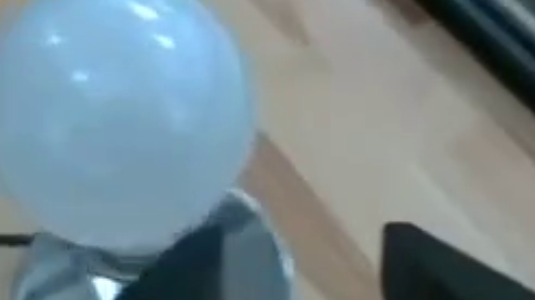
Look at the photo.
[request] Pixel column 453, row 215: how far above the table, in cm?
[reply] 0.0 cm
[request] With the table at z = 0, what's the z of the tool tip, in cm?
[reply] 15.4 cm
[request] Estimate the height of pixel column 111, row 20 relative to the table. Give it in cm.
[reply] 15.6 cm
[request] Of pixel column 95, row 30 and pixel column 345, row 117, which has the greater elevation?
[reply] pixel column 95, row 30
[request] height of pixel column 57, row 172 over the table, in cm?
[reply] 14.2 cm
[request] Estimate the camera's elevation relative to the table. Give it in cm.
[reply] 25.7 cm
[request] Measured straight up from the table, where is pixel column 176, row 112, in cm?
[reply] 14.7 cm
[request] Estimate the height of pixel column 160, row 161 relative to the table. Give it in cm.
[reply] 14.2 cm
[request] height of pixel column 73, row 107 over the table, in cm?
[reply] 15.0 cm
